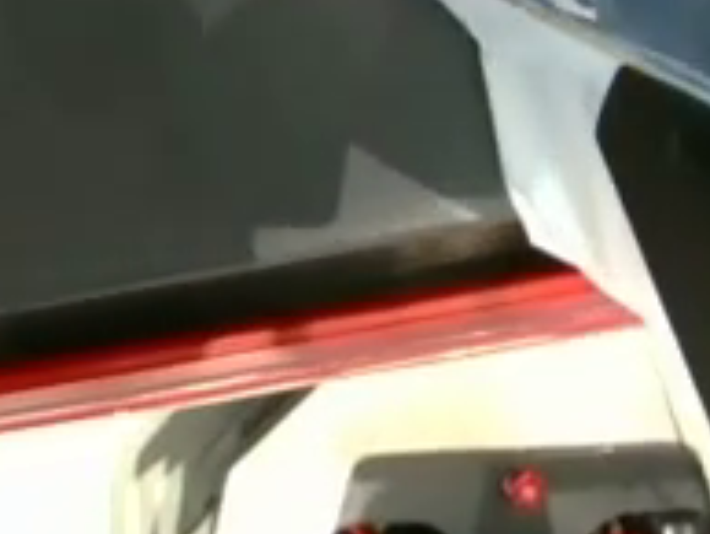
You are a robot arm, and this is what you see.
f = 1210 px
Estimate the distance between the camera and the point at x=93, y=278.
About 18.9 cm.
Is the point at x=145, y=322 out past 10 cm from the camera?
Yes.
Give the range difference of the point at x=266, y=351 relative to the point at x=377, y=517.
About -73.2 cm.
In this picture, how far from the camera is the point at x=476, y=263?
About 20.1 cm.
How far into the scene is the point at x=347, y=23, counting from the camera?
About 18.8 cm.
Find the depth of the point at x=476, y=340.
About 20.3 cm.
